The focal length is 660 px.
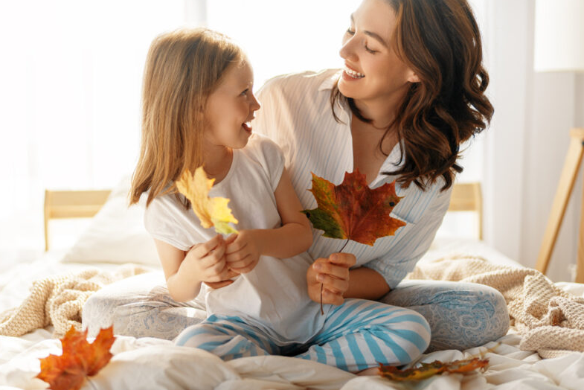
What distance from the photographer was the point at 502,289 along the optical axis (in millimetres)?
1732

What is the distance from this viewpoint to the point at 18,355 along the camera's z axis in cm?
126

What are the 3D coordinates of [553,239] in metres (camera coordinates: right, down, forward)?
(0.99, 0.17, 2.54)

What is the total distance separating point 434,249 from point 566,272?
0.87 metres

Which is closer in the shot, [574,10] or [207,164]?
[207,164]

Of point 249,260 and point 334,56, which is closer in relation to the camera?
point 249,260

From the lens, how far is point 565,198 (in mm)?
2478

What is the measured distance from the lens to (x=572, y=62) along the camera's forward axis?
2241mm

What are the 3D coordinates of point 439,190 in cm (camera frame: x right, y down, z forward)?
(32, -1, 146)

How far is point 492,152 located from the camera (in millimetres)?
2822

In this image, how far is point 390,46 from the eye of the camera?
1.37 meters

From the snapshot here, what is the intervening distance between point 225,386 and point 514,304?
0.86m

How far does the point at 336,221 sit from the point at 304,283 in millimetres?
303

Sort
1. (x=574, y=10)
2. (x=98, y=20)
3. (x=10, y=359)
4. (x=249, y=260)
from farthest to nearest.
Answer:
(x=98, y=20) → (x=574, y=10) → (x=10, y=359) → (x=249, y=260)

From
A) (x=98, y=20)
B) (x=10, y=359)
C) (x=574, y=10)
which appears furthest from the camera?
(x=98, y=20)

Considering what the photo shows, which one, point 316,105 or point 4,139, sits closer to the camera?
point 316,105

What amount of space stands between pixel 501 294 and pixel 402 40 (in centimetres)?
65

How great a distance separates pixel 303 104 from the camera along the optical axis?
61.1 inches

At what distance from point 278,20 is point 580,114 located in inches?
53.2

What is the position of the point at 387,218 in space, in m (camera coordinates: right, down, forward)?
(0.16, 0.04, 1.11)

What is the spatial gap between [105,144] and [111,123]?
0.09 m

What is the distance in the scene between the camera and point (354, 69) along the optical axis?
1391 mm

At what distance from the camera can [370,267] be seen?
1516mm
